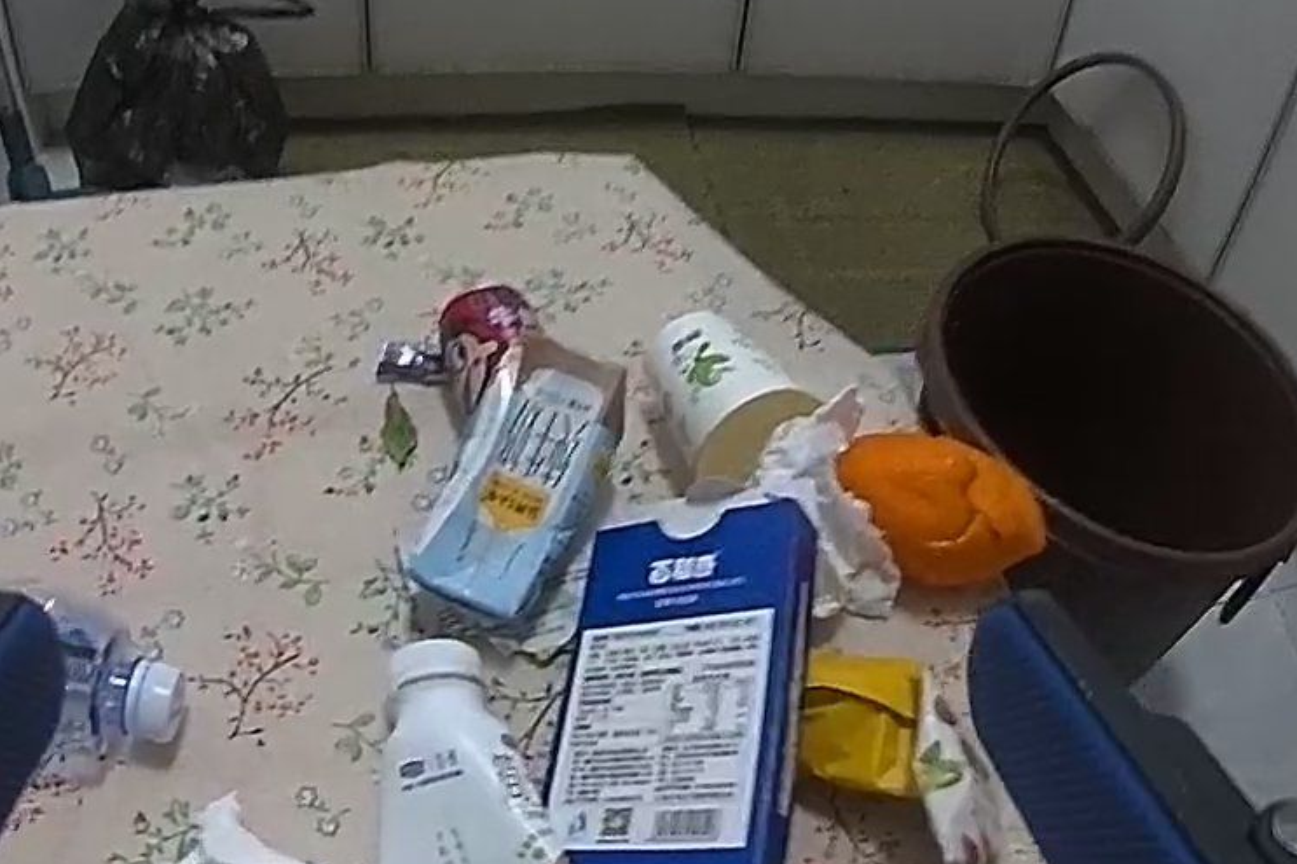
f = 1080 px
> If a bug swapped left and right in a detector, which object would it wrongly call the right one, the paper cup or the pale blue pouch?
the pale blue pouch
> In the horizontal range covered by the pale blue pouch and the paper cup, is the pale blue pouch at the left or right end?
left
> Which way, right or left, should the robot turn its wrist to bring the tied black bag at pixel <175, 88> to the middle of the picture?
left
